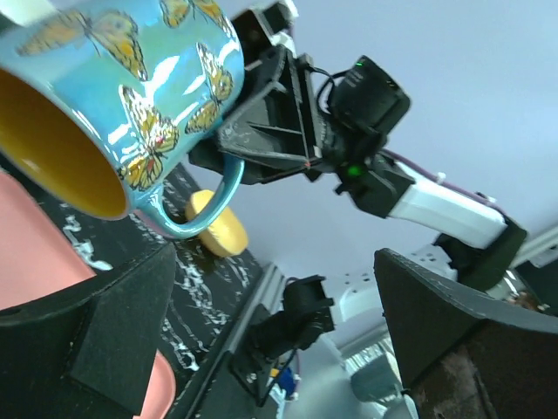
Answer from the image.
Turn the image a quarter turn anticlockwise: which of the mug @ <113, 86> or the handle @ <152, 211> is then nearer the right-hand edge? the handle
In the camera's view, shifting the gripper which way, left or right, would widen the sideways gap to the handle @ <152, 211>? right
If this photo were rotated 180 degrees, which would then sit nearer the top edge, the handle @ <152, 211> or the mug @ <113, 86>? the handle
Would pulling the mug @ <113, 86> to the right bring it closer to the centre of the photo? yes
